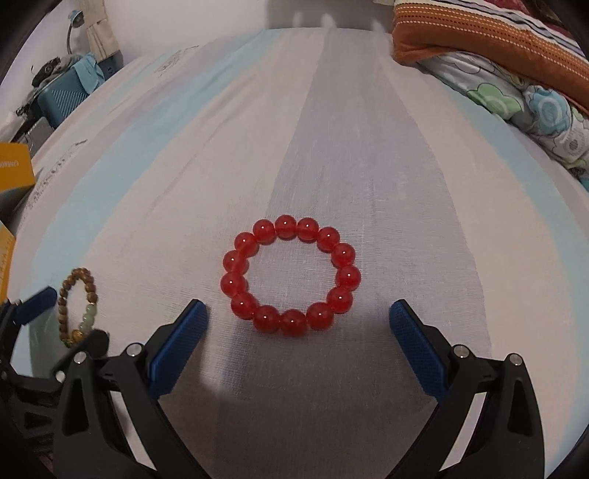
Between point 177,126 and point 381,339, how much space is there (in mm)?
308

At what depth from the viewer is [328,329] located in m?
0.11

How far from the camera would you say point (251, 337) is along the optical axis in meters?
0.10

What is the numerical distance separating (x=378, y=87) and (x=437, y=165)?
0.21 m

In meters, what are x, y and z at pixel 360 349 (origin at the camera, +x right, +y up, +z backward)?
(0.029, -0.054, -0.100)

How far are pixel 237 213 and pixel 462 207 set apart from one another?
6.89 inches

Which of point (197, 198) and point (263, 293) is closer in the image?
point (263, 293)

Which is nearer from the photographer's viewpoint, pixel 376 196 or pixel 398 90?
pixel 376 196

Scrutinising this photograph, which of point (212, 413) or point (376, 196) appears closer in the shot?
point (212, 413)

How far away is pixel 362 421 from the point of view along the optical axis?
7.9 centimetres

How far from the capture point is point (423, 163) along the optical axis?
0.590ft

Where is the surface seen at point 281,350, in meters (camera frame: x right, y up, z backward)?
(-0.009, -0.053, -0.100)

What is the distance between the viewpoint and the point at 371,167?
0.569 ft

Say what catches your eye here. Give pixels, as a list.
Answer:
- wooden bracelet (79, 306)
- red bracelet (291, 276)

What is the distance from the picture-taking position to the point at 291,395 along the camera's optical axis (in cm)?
8.8

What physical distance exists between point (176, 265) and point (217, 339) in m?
0.06

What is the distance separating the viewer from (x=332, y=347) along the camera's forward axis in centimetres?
10.1

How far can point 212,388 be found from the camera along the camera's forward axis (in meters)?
0.09
